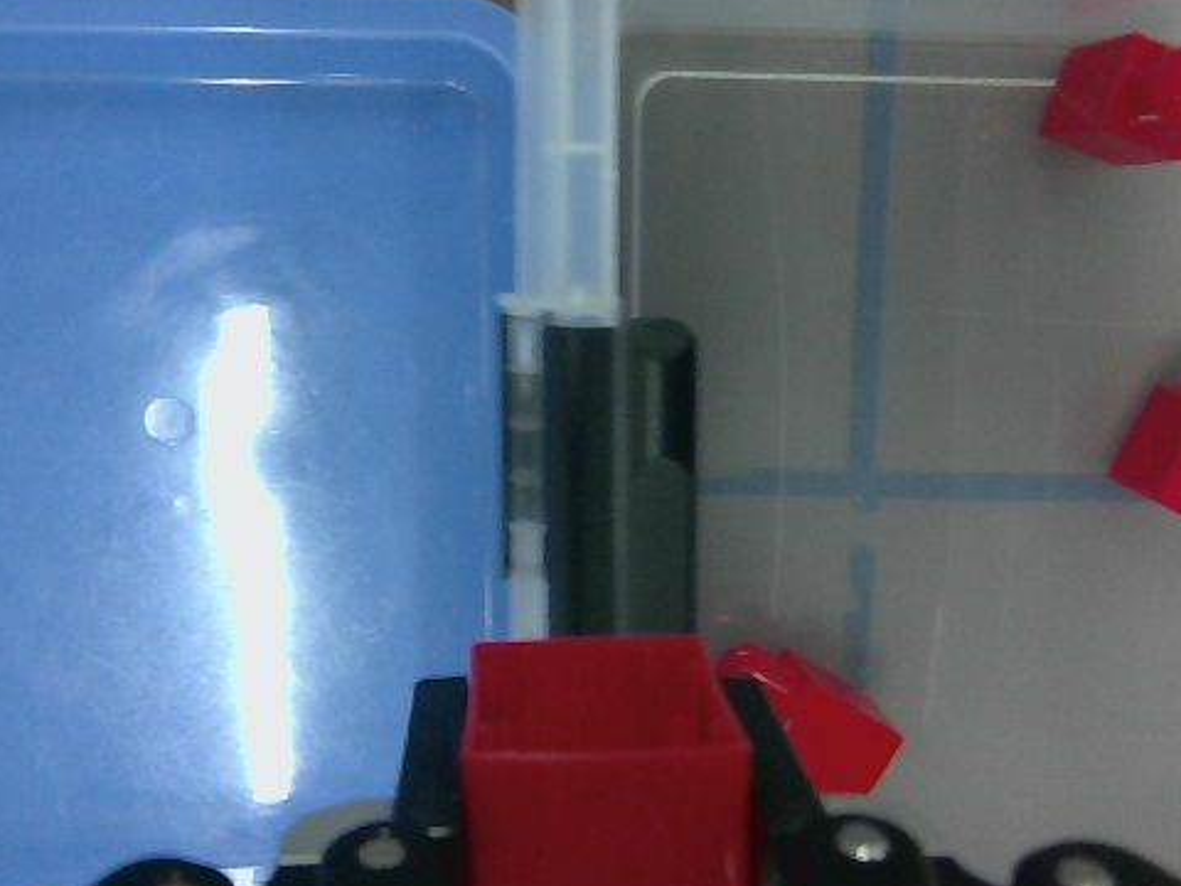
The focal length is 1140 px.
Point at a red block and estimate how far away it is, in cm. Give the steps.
Position in the image: (604, 774)
Endpoints: (463, 780), (751, 780)
Span in pixels = 751 − 463 = 288 px
Real span ≈ 3.1 cm
Distance = focal length × real span ÷ span in pixels = 1140 × 3.1 ÷ 288 = 12.3 cm
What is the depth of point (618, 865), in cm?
12.2
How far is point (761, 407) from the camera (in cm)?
39.1
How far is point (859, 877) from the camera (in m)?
0.111
